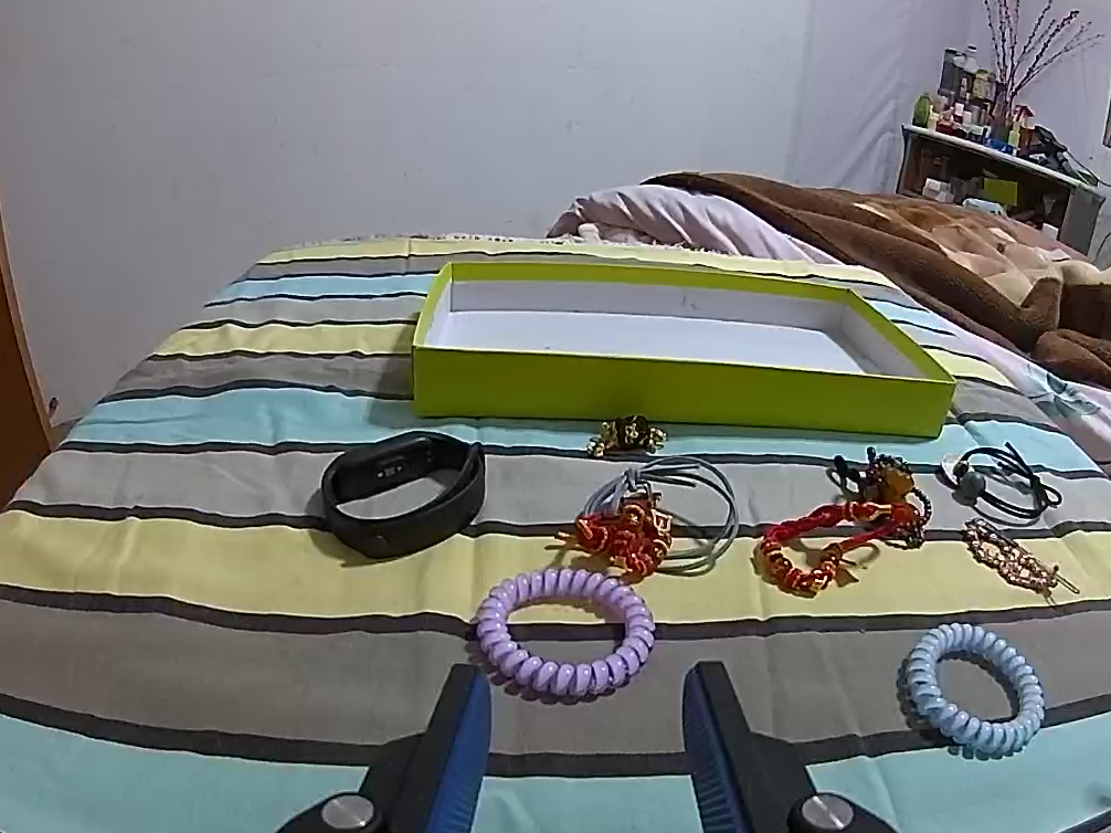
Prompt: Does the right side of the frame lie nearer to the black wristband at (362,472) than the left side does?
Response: No.

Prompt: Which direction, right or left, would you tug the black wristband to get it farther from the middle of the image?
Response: Left.

